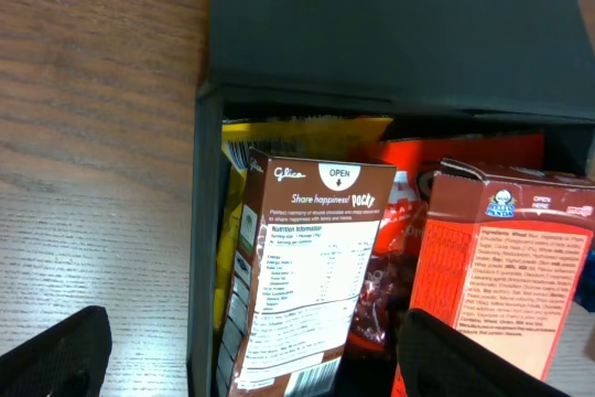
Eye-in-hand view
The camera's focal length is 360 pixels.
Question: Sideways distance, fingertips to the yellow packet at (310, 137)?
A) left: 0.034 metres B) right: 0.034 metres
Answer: B)

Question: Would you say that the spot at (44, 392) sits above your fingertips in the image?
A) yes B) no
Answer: B)

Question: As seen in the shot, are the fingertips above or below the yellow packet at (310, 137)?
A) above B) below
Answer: B)

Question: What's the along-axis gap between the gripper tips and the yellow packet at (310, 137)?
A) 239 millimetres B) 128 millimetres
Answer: B)

